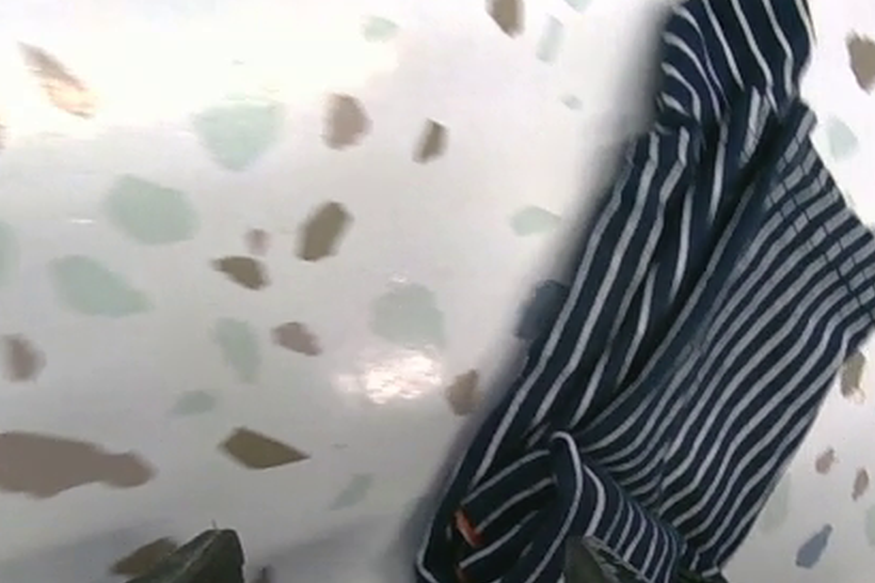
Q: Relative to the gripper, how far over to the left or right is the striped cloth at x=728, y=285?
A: 8.4 centimetres to the right, roughly.
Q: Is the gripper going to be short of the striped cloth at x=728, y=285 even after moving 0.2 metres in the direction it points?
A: No
